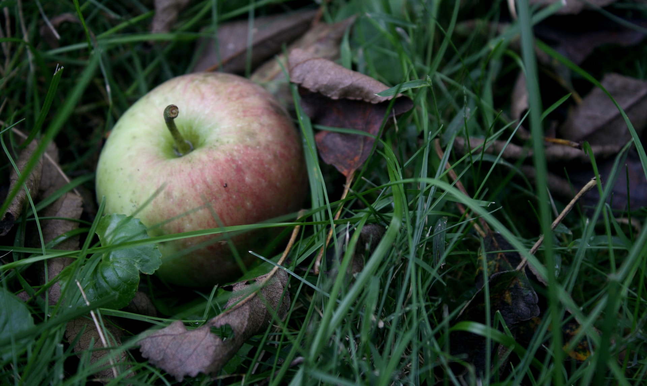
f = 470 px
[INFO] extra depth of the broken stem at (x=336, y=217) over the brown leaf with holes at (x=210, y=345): 3 cm
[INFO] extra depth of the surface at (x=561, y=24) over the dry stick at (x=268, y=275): 9 cm
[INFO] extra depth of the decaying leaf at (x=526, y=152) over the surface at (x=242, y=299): 4 cm
